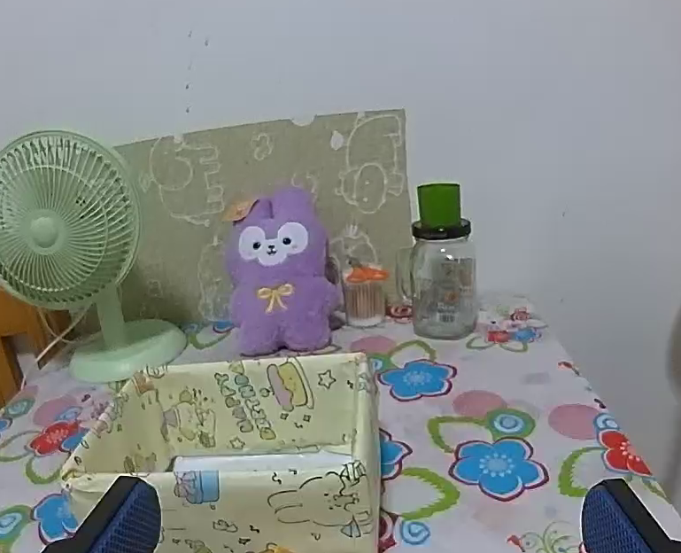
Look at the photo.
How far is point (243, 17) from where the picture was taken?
Its depth is about 0.70 meters.
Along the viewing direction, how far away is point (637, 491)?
The camera is 0.35 meters from point (637, 491).
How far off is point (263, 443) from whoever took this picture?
Close to 0.44 meters.
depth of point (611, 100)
The camera is 0.71 meters from point (611, 100).
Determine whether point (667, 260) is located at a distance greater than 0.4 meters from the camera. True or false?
true
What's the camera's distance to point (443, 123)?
Depth: 0.73 meters.
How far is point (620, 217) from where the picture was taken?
Somewhere near 0.76 meters.
